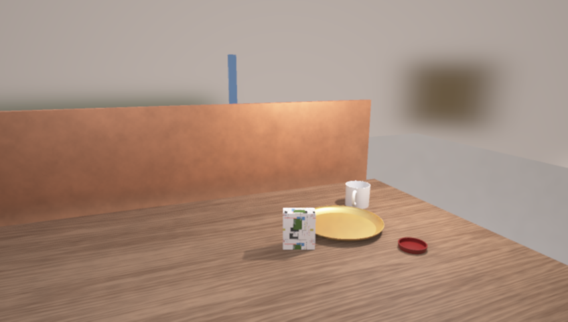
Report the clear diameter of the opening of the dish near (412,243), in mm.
67 mm.
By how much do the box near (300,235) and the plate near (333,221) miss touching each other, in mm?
14 mm.
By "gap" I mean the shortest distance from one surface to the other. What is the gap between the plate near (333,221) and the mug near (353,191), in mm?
15 mm.
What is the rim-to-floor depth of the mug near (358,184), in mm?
67 mm.
